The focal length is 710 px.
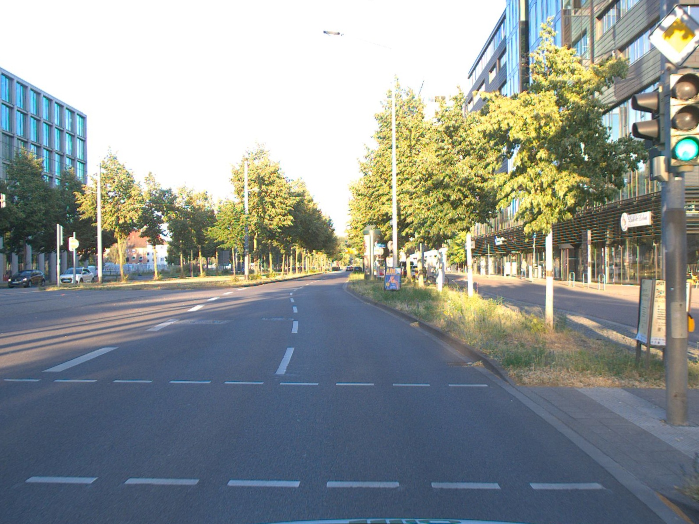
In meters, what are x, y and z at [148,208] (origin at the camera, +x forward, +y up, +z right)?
(68.79, 4.95, -19.40)

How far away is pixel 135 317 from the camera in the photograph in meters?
19.0

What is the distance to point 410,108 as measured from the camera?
38596 mm

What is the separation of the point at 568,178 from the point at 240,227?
3910 centimetres

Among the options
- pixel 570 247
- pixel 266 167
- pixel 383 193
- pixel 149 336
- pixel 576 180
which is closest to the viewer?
pixel 576 180

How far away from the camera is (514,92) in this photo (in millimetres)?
13084

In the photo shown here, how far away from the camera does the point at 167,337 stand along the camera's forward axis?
14302 mm

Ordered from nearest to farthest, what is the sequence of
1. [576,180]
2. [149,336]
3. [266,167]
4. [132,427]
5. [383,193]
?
[132,427], [576,180], [149,336], [383,193], [266,167]

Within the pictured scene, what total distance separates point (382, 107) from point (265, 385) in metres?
31.6

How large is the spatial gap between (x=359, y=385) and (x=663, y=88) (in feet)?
18.8

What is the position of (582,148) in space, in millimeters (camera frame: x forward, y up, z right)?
(11168, 1725, 3716)

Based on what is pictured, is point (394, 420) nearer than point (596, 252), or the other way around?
point (394, 420)

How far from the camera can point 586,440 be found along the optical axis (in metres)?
6.11

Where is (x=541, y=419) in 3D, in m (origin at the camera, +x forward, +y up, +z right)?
(6.90, -1.48, 1.89)

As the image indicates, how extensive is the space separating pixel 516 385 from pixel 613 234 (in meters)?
39.6

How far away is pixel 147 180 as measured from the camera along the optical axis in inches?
2742

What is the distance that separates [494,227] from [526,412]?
15.2 meters

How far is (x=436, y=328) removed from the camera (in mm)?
15129

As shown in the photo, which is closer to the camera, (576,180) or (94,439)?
(94,439)

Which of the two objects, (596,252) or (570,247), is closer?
(596,252)

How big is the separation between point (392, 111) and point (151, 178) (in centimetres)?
3917

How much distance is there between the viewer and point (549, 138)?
1178 cm

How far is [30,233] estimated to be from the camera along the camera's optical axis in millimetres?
66915
